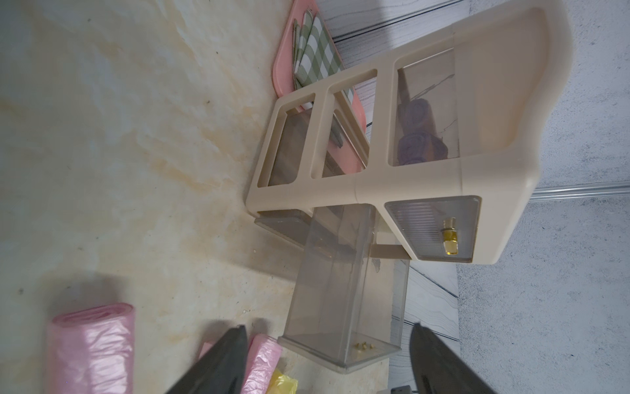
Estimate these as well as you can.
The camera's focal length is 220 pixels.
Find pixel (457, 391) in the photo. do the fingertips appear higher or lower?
Higher
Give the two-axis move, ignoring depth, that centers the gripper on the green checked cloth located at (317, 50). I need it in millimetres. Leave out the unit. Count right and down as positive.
(-7, -143)
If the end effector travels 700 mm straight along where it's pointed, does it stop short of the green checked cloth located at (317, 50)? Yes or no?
No
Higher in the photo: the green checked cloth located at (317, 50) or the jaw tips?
The green checked cloth located at (317, 50)
